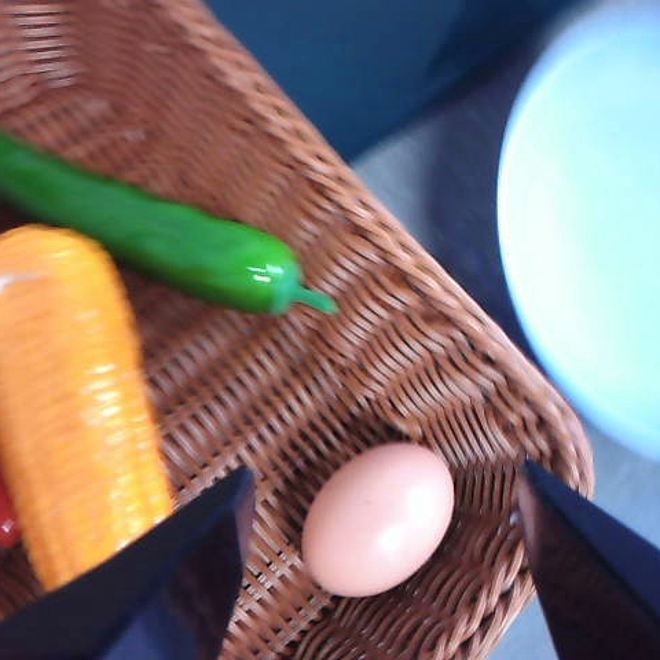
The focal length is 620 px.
1. Tell me the distance from the camera to the orange corn cob. Tell me briefly.
Looks like 7.5 inches.
2. Verify: width of the egg > 3 inches?
Nope.
3. depth from camera for the green pepper
Tell me briefly.
Somewhere near 8.8 inches.
